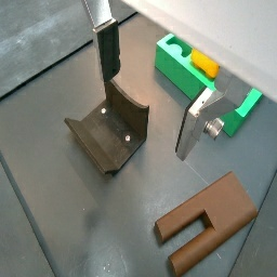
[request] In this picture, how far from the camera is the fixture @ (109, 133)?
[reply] I'd say 0.34 meters.
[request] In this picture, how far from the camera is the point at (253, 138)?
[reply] I'd say 0.35 meters.
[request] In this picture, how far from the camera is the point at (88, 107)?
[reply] I'd say 0.38 meters.
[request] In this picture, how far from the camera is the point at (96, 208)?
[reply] I'd say 0.28 meters.
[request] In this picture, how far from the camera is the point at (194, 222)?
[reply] I'd say 0.28 meters.
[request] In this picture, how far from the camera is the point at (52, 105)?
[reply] I'd say 0.38 meters.
